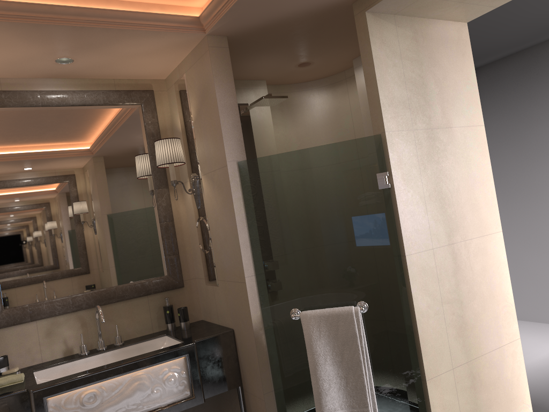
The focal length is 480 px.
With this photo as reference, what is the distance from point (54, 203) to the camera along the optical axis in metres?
2.79

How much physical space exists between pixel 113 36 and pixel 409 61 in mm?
1548

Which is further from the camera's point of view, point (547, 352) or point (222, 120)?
point (547, 352)

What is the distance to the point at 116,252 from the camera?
2933 mm

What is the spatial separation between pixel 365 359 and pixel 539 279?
3136mm

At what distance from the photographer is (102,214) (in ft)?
9.56

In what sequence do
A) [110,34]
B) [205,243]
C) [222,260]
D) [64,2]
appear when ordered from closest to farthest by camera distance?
[64,2]
[110,34]
[222,260]
[205,243]

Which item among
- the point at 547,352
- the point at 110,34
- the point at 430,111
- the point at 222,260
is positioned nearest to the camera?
the point at 110,34

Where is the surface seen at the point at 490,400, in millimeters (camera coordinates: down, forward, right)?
(1064, 2604, 1182)

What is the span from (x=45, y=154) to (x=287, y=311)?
10.5ft

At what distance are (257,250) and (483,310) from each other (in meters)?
2.71

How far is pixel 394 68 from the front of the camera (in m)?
2.48

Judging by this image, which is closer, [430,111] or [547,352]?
[430,111]

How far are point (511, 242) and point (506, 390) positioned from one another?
8.35ft

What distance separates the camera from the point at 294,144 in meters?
3.82

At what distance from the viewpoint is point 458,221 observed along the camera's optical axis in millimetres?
2614

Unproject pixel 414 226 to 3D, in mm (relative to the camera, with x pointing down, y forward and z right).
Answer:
(106, 2440, 717)

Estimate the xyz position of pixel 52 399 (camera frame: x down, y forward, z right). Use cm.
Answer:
(91, 224, -105)

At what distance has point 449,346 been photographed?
2485mm

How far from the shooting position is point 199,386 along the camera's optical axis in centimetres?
258

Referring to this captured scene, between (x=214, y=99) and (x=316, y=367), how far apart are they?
151cm

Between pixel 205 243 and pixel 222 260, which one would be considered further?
pixel 205 243

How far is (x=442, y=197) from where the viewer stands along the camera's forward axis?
2566 millimetres
